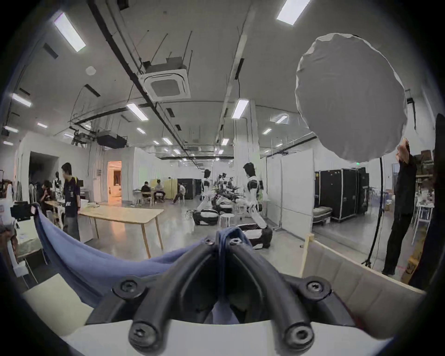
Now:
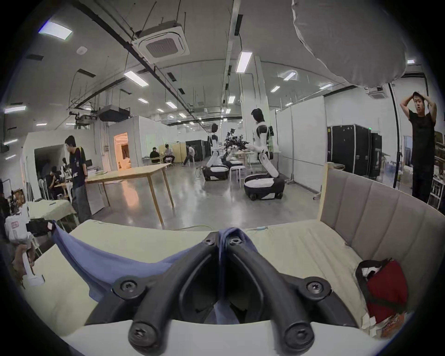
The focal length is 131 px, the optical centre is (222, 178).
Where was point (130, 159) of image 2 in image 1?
[121, 187]
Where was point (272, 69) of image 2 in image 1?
[265, 113]
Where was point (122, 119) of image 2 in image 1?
[118, 147]
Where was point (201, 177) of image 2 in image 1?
[190, 220]
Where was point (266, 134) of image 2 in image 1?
[257, 189]
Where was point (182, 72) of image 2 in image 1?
[181, 109]
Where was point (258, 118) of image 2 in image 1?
[250, 172]
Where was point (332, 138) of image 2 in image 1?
[320, 182]
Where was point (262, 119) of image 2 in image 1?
[253, 174]
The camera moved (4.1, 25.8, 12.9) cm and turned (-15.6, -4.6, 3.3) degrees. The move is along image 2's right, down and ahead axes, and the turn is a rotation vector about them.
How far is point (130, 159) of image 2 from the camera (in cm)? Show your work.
Same point in image 1: (121, 187)
Lens distortion: too large to triangulate
Estimated depth ~ 599.8 cm
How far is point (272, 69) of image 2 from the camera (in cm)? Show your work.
Same point in image 1: (265, 113)
Lens distortion: too large to triangulate
Estimated depth ~ 489.0 cm
